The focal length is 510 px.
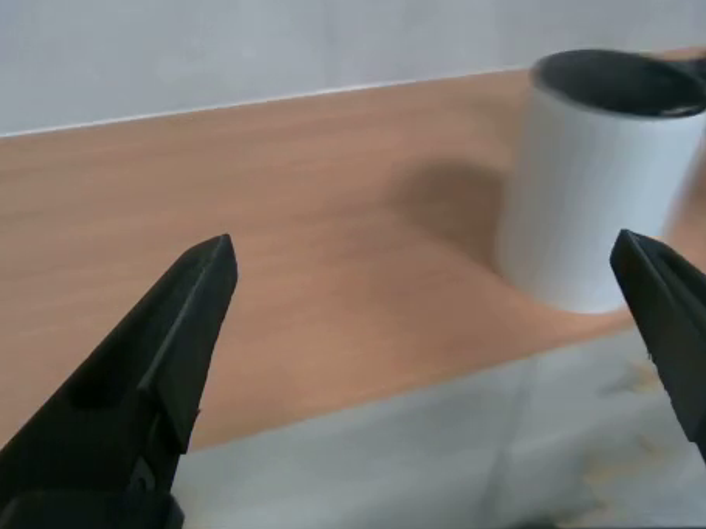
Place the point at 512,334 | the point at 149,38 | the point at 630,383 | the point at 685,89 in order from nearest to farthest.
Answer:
the point at 685,89 → the point at 512,334 → the point at 630,383 → the point at 149,38

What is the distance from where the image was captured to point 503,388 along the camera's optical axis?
501 mm

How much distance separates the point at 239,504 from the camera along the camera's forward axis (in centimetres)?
50.4

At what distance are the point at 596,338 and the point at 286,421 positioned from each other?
294mm

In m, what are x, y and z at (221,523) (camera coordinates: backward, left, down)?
(-0.516, 0.133, 0.263)

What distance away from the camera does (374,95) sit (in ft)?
2.874

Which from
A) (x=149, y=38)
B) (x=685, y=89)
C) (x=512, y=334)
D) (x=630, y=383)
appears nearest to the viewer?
(x=685, y=89)

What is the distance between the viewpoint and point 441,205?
0.611m

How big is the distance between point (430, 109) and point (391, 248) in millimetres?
368

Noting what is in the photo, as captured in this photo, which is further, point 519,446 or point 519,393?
point 519,446

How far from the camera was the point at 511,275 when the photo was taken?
0.500 m

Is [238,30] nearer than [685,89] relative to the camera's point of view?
No

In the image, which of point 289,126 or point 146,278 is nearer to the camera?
point 146,278

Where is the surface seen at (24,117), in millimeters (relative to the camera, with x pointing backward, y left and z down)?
(-795, 494, -222)

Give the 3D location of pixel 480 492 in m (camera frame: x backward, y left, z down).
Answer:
(-0.717, -0.186, 0.333)

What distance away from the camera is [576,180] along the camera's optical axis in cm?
39.2

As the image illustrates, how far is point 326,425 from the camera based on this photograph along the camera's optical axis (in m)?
0.445

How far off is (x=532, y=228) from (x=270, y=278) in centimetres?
26.2

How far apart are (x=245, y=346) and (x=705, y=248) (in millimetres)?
504

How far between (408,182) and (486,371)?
30.1 centimetres

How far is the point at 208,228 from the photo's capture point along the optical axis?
58.3cm

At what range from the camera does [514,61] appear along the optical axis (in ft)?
3.108

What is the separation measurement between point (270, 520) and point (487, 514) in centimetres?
43.0
